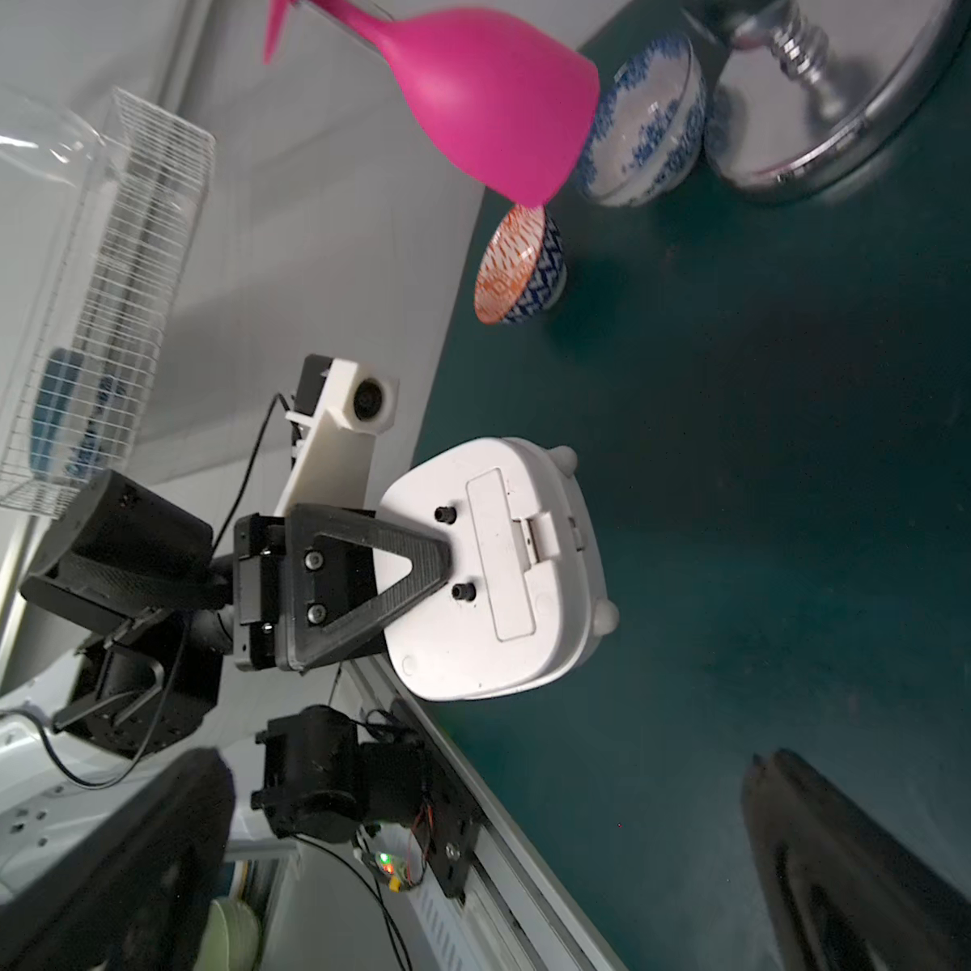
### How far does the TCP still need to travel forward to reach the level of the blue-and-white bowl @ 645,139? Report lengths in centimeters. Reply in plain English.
39.2 centimetres more.

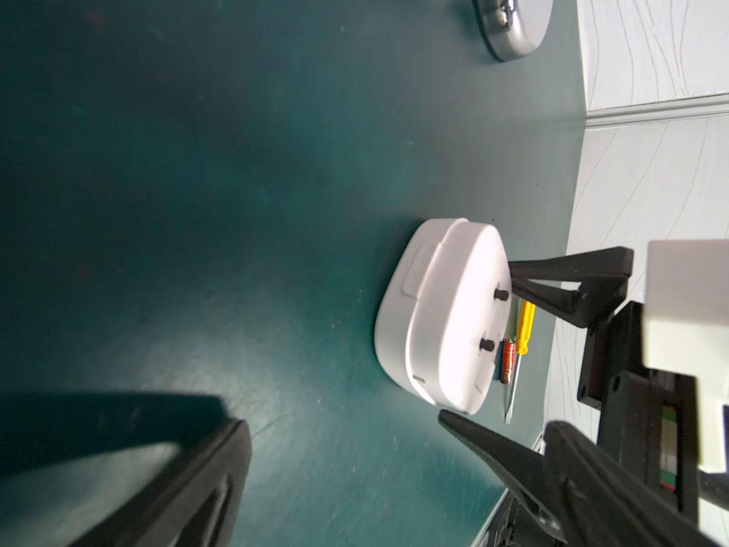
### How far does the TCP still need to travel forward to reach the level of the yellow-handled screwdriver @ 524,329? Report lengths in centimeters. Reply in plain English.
24.5 centimetres more.

